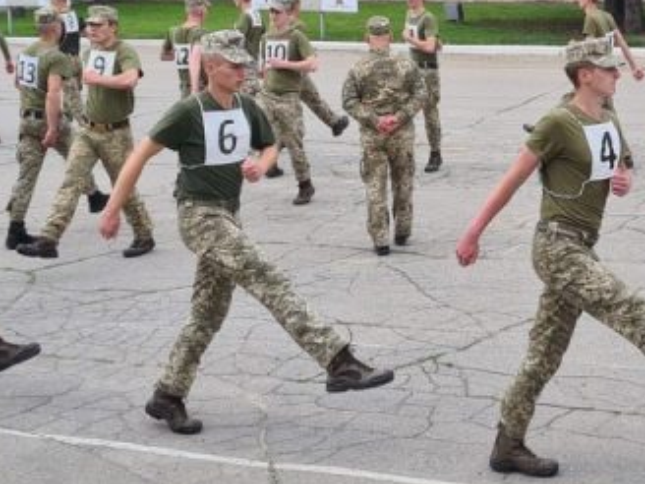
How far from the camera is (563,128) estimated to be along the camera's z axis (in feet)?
19.5

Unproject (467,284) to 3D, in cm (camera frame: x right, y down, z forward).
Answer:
(101, 30, 966)

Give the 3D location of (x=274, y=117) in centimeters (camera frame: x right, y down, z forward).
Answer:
(-43, -115, 1277)

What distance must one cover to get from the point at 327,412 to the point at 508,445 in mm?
1297

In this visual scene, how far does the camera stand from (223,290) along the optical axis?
22.7 feet

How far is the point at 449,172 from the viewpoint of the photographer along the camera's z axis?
14.3m

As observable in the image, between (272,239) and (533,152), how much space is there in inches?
220

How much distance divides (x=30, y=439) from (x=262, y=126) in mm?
1900

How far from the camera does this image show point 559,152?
19.6ft

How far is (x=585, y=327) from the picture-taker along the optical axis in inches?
339

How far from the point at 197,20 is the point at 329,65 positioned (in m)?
13.3

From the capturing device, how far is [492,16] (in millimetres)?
36762

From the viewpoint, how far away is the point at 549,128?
5.95m

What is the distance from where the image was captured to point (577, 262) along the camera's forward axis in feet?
19.4

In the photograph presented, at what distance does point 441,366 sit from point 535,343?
1760 mm

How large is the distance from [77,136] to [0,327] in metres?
2.24

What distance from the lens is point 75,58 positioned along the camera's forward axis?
12124 mm

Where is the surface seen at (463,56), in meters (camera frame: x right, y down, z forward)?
(2.85, -3.77, 27.81)
